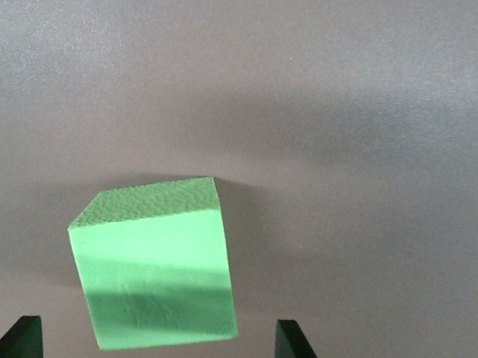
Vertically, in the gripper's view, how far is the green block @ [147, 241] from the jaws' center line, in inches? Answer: 1.7 in up.
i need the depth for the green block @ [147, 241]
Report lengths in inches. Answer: Approx. 6.2 in.
